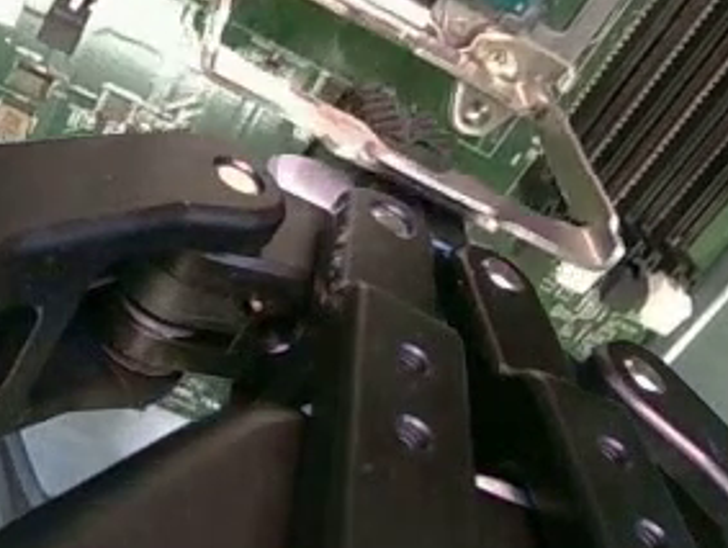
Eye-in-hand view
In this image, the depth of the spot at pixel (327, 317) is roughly 10.3 cm.
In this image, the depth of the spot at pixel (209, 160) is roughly 11.6 cm.
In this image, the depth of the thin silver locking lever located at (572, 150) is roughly 18.6 cm.
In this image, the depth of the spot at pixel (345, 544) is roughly 6.9 cm.
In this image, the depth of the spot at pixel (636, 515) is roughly 8.9 cm.
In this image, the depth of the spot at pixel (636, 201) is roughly 20.4 cm.
